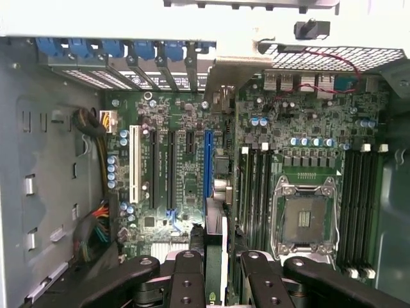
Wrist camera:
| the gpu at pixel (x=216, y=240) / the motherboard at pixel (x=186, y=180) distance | 7 in |
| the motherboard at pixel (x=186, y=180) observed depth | 11 in |
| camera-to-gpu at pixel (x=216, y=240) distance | 5 in |
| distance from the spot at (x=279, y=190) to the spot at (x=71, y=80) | 9 in |
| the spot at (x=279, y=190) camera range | 12 in |
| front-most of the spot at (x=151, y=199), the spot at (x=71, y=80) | The spot at (x=71, y=80) |
